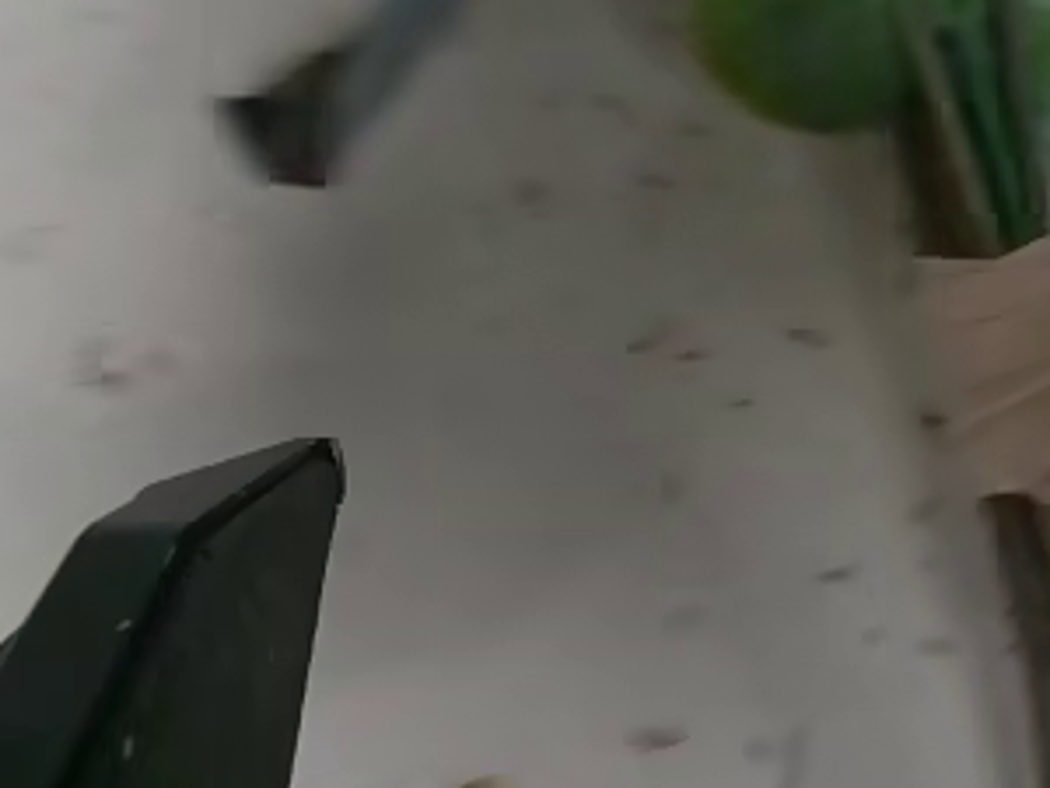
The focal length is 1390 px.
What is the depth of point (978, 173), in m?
0.12
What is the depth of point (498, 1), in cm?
13.8
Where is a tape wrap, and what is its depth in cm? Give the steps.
Position in the image: (1013, 365)
Edges: (983, 262), (1043, 500)
Size in the image = sqrt((1043 - 983)^2 + (500 - 262)^2) = 245 px
True size: about 2.3 cm
Distance from the camera = focal length * true size / size in the image = 1390 * 2.3 / 245 = 13.0 cm
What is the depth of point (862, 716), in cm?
14.2
